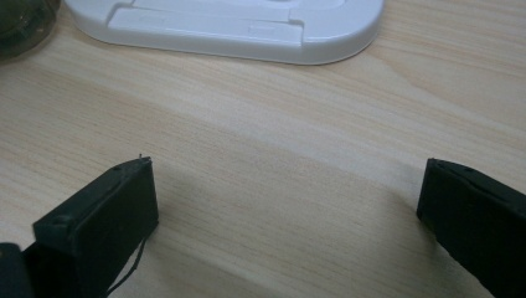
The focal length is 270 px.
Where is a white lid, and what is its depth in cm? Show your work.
Location: (248, 24)
Edge pixels: (86, 32), (377, 32)
Size in the image = 377 - 86 = 291 px
Physical size ~ 14.6 cm
Depth = focal length * physical size / size in the image = 270 * 14.6 / 291 = 13.5 cm
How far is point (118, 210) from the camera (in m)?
0.064
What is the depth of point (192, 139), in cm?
11.2
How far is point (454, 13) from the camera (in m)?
0.147
